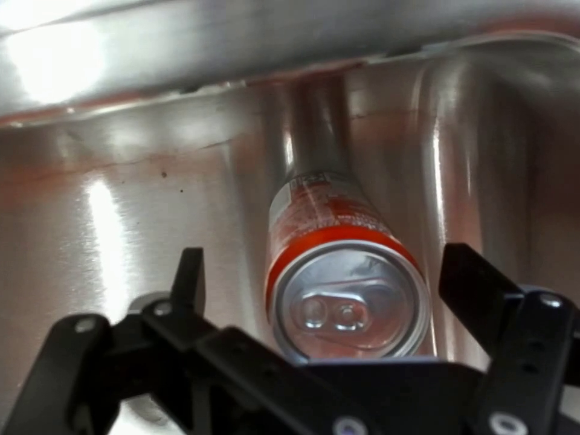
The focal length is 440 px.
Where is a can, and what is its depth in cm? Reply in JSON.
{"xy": [347, 293], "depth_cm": 14.7}
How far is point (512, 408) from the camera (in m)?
0.07
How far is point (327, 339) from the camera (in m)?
0.15
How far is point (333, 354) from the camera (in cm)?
15.3
